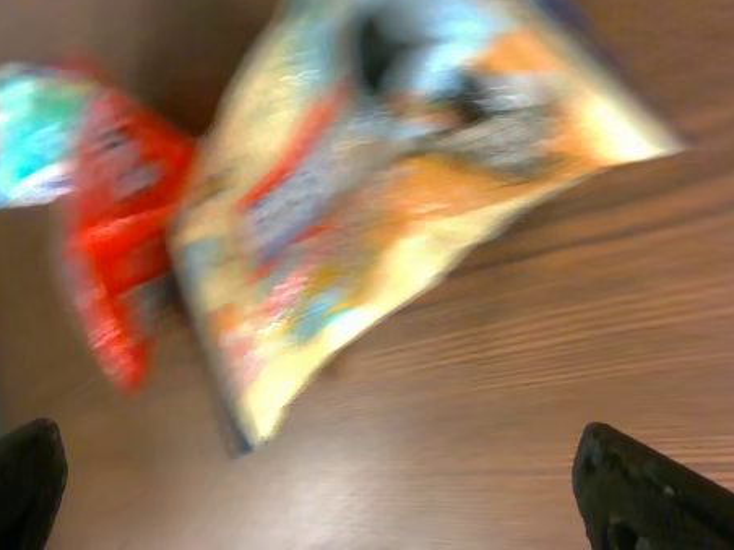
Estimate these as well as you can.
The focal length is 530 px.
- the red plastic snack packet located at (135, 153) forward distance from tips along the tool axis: 6.6 inches
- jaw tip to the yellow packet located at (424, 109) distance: 3.1 inches
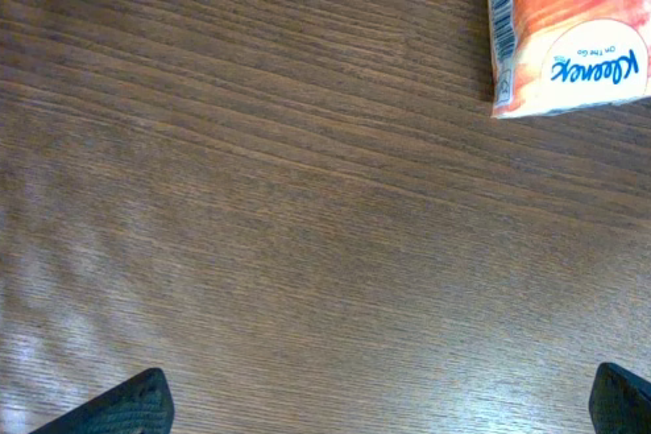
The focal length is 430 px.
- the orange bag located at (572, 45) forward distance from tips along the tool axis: 3.3 inches
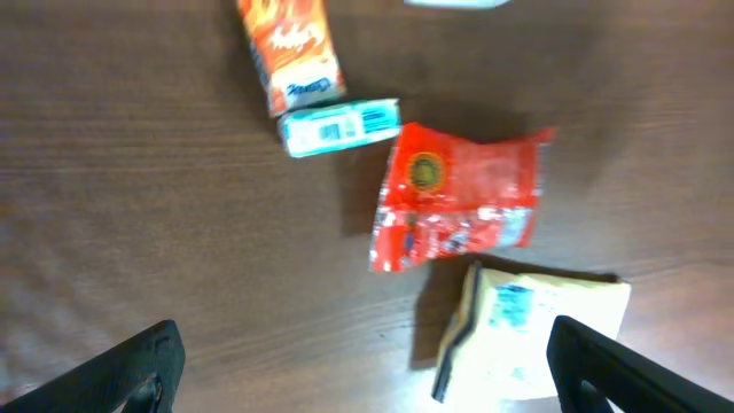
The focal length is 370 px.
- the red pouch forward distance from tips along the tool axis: 7.4 inches
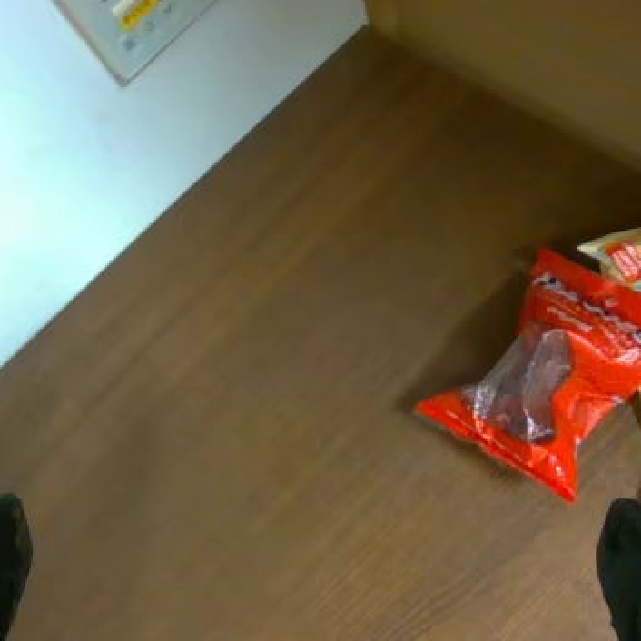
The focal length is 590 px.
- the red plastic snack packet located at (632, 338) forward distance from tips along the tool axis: 9.7 inches
